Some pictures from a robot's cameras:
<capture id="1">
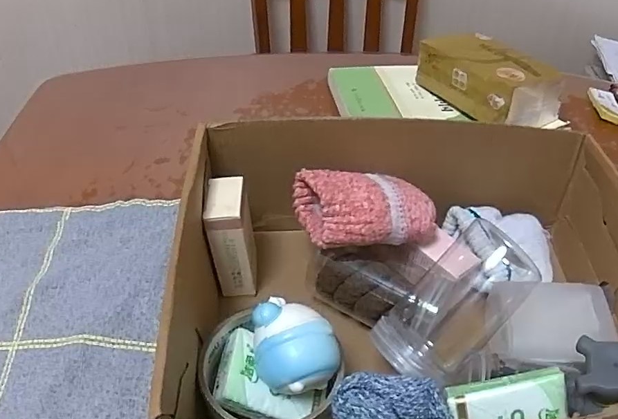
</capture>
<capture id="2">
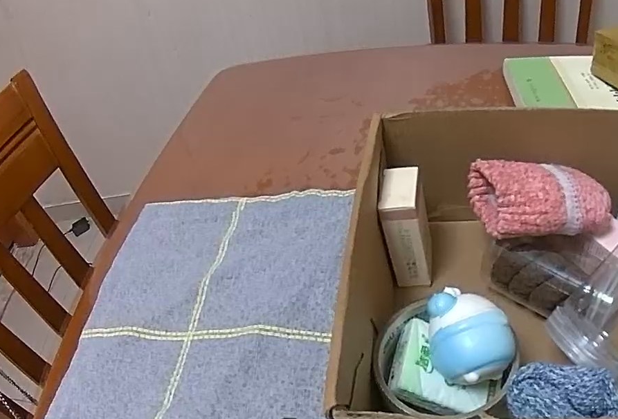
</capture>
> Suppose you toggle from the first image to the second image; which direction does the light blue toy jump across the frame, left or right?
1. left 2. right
2. right
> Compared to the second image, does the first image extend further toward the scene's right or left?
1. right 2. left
1. right
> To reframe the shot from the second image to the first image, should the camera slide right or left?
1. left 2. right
2. right
